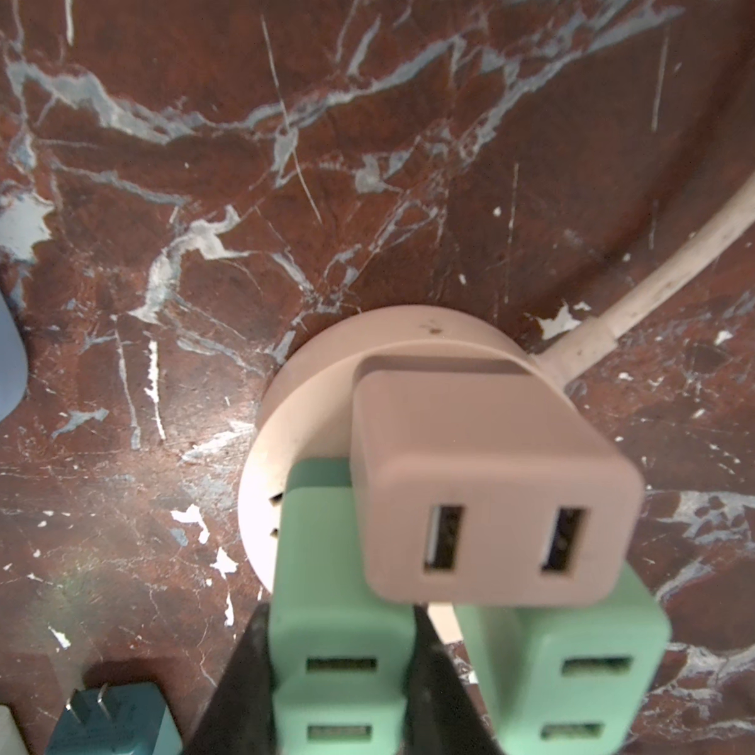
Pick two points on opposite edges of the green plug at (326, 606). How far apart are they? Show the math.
True span ≈ 2.4 cm
Edge pixels: (270, 606), (411, 606)
Span in the image = 411 − 270 = 141 px
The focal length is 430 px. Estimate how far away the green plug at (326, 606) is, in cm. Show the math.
Depth = focal length × true span / span in the image = 430 × 2.4 / 141 = 7.3 cm
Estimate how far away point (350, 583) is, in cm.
7.6
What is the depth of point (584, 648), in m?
0.07
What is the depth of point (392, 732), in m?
0.08
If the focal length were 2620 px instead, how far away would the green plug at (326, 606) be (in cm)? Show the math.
Depth = focal length × true span / span in the image = 2620 × 2.4 / 141 = 44.6 cm
